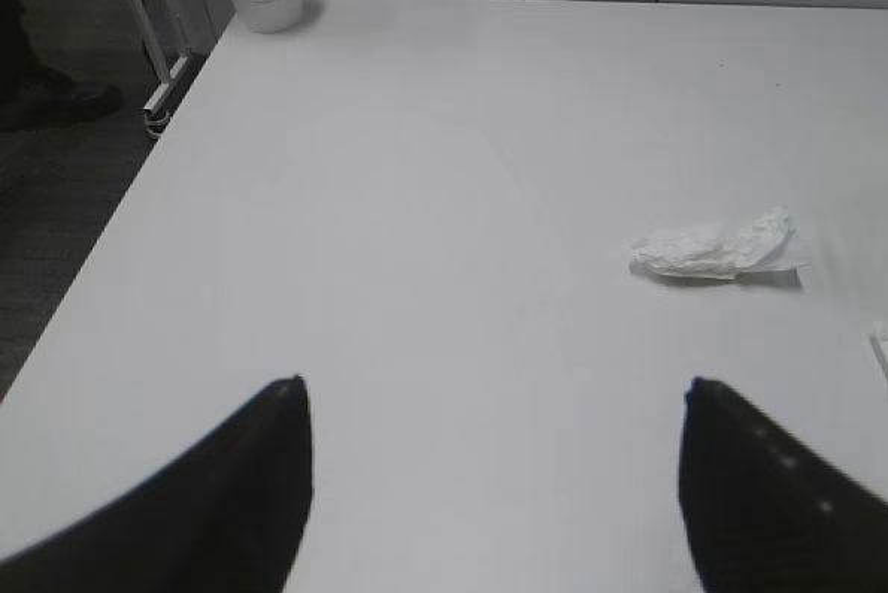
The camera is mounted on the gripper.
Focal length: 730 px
1. Does the end effector need a leftward or rightward shift to align with the tissue seen at <718, 250>? Reply in plain English.
It's right for the tissue seen at <718, 250>.
2. Tell me how much farther the gripper must advance to line up with the tissue seen at <718, 250>. Reply in plain English.
Approximately 32 centimetres.
